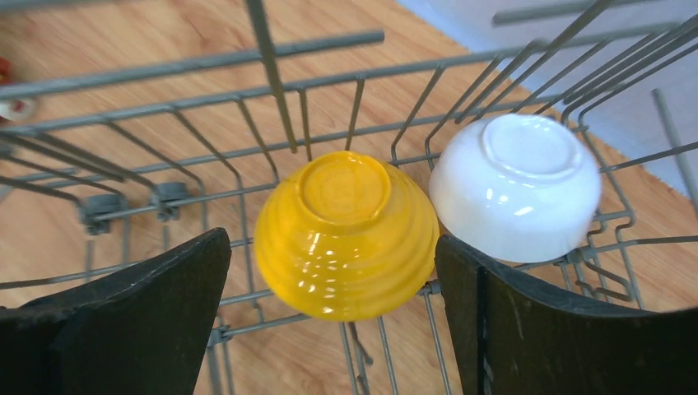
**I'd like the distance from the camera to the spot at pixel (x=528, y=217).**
Depth: 21.3 cm.

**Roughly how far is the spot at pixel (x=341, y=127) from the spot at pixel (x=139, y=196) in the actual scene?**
About 18.7 cm apart.

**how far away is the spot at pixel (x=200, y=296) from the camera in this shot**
Roughly 12.0 cm from the viewpoint.

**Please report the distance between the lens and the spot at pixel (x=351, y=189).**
20.5 cm from the camera.

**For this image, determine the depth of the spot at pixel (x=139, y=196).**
The depth is 30.3 cm.

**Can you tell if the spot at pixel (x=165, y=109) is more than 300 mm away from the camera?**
No

